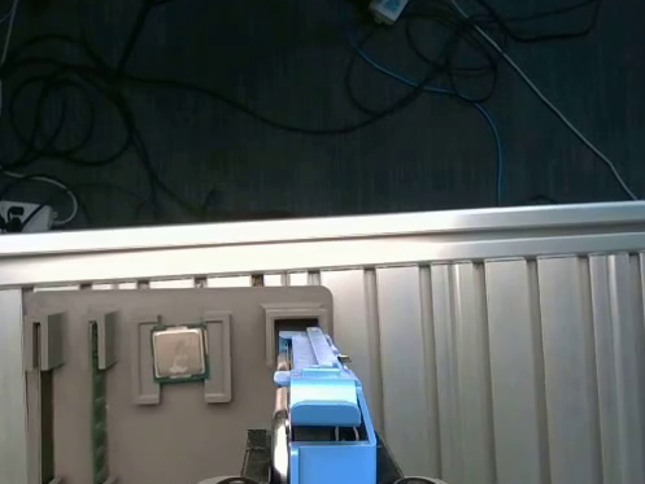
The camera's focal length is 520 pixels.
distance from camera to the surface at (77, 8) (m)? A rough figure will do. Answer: That's 1.17 m.
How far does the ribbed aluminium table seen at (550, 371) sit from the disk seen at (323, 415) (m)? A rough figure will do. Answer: 0.31 m
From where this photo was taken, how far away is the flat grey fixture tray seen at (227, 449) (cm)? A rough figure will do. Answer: It's roughly 34 cm from the lens.
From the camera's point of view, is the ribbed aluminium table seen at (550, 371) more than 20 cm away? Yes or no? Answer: yes
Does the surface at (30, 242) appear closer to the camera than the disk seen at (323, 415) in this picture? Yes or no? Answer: no
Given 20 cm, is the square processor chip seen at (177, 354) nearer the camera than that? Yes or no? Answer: no
